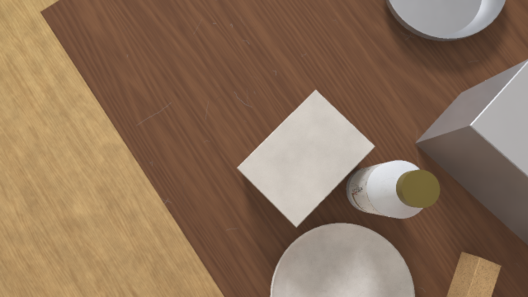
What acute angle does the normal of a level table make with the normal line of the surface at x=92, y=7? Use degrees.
about 0 deg

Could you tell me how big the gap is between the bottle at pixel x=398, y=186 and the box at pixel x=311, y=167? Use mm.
about 13 millimetres

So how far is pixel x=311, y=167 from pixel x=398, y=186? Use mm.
about 89 millimetres

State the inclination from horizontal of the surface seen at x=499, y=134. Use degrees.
about 0 deg

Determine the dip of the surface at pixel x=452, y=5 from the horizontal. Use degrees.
about 0 deg

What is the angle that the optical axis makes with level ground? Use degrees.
about 83 deg

